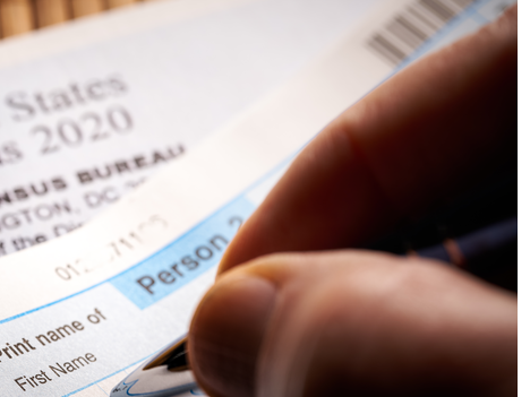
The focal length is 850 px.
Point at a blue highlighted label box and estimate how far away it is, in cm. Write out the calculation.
Pixel: (184, 257)
Opposite edges: (127, 298), (255, 206)
Size in pixels = √((255 - 127)² + (298 - 206)²) = 158 px
True size ≈ 2.4 cm
Depth = focal length × true size / size in pixels = 850 × 2.4 / 158 = 12.9 cm
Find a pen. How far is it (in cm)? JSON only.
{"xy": [174, 360], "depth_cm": 10.0}
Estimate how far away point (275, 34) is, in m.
0.171
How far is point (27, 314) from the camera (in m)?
0.116
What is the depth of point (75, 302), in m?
0.119
